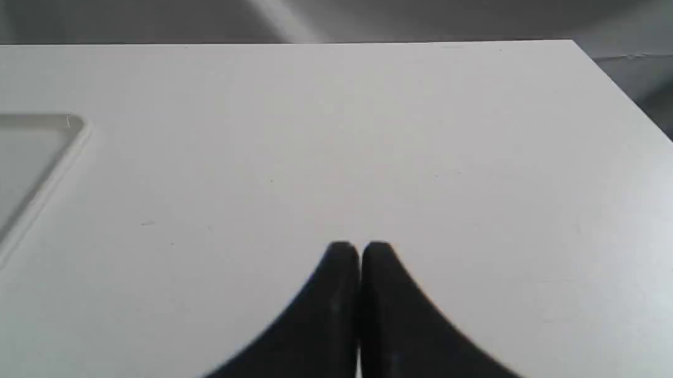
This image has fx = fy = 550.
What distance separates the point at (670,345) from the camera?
12.9 inches
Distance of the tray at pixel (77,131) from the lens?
19.2 inches
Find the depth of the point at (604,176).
18.4 inches
